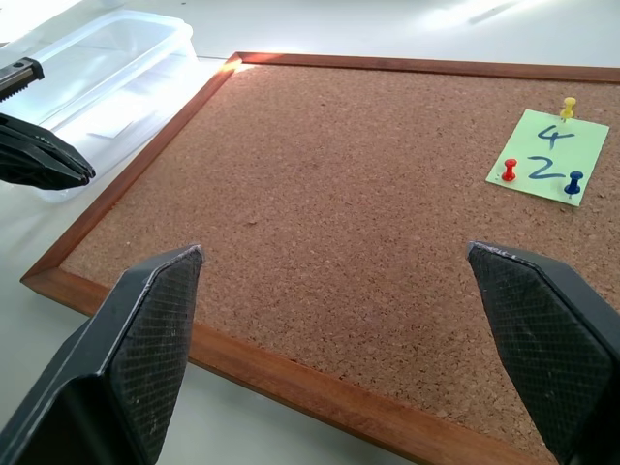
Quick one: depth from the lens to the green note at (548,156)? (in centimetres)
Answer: roughly 22.9 centimetres
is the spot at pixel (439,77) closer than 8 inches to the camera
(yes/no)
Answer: no
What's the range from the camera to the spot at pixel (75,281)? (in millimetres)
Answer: roughly 242 millimetres
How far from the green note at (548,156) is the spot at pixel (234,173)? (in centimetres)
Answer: roughly 20.6 centimetres
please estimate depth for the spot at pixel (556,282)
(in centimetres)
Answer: roughly 7.0 centimetres
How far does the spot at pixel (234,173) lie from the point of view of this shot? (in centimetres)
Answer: roughly 27.9 centimetres
